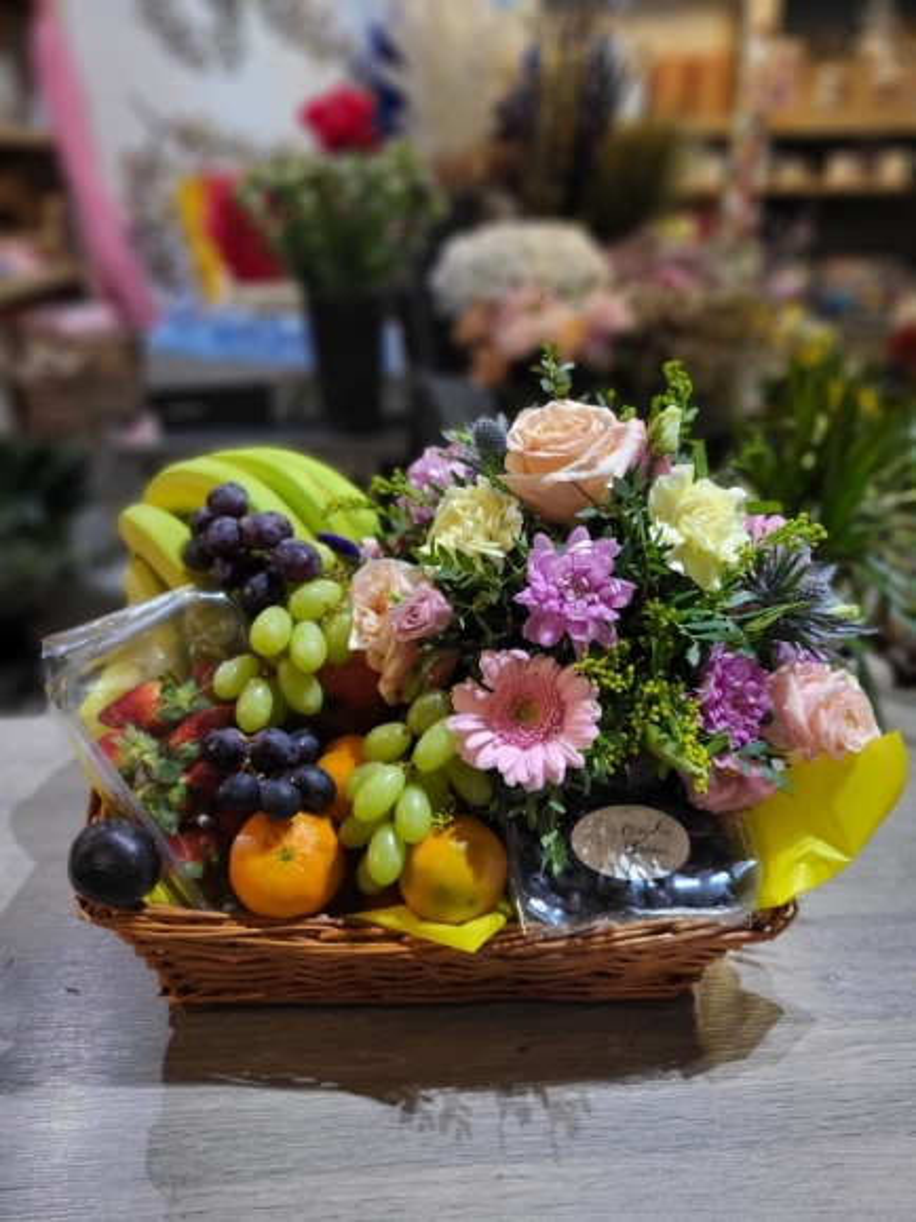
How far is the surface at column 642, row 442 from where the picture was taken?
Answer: Approximately 772 mm
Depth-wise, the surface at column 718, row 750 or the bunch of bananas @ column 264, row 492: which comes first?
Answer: The surface at column 718, row 750
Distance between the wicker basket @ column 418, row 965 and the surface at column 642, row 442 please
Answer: Approximately 321 mm
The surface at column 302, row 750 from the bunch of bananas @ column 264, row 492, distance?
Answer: Approximately 190 mm
